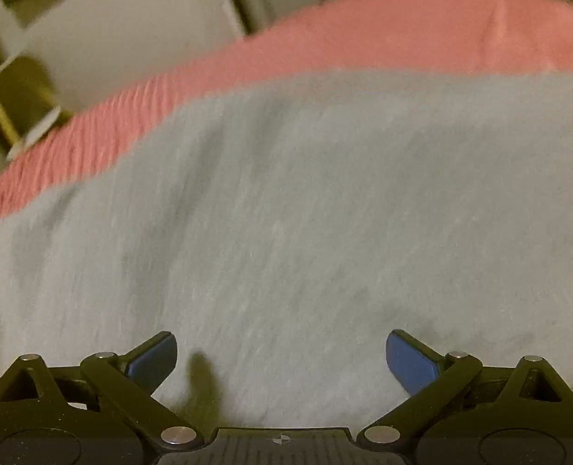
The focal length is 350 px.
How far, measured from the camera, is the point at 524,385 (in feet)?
0.217

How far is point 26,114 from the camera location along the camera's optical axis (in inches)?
54.56

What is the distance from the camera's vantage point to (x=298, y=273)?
16.1cm

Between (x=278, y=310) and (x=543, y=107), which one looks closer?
(x=278, y=310)

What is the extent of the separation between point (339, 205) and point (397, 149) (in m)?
0.053

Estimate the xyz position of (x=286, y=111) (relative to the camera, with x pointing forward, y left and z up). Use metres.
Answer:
(0.204, 0.000, 0.076)

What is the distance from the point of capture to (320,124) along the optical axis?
7.94 inches

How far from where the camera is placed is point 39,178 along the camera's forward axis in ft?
1.169

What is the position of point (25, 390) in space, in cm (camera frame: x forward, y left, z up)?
(6.6, 7.2, -4.2)

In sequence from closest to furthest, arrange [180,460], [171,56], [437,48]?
[180,460]
[437,48]
[171,56]

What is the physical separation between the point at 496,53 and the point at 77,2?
5.896 feet

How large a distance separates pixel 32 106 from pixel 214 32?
1.061m

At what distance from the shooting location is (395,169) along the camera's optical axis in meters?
0.182

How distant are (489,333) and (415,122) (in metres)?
0.132

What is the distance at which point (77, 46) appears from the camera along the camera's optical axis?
4.345 feet

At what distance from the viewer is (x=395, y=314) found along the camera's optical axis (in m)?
0.142

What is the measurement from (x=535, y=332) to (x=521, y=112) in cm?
16.0

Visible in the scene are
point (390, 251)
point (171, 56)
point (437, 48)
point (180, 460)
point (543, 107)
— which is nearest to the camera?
point (180, 460)

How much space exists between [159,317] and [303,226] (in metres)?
0.091

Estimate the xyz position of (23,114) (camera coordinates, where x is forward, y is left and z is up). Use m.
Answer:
(1.376, 1.428, 0.676)

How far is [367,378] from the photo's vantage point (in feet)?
0.427

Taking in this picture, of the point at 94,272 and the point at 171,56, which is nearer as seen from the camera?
the point at 94,272

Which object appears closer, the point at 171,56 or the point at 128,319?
the point at 128,319
